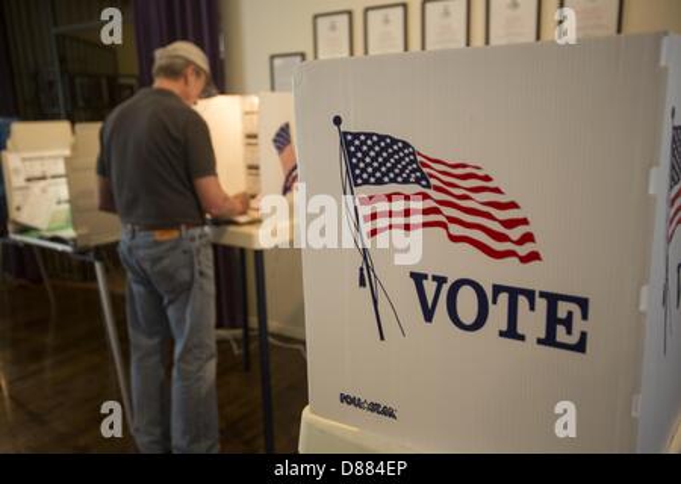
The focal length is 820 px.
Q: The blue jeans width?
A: 1 ft, roughly.
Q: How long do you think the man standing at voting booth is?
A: 5 ft.
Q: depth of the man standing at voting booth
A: Depth: 10 ft.
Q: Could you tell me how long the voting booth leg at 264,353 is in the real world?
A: It's about 3 ft long.
